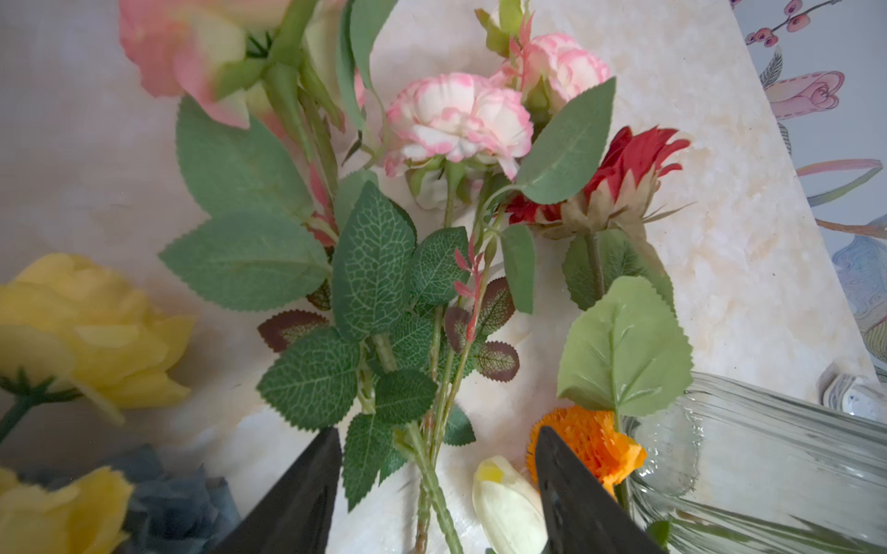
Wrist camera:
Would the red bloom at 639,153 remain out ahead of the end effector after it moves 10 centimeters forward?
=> no
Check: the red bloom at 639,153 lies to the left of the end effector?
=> no
